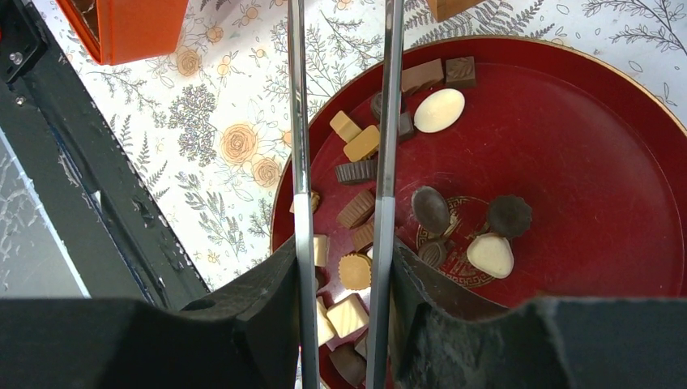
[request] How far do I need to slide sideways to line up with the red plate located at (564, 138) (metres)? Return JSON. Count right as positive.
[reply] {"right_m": 0.160}
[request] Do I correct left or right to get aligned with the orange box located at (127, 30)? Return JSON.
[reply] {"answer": "left"}
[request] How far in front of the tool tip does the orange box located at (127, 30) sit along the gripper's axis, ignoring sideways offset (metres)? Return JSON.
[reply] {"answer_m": 0.174}
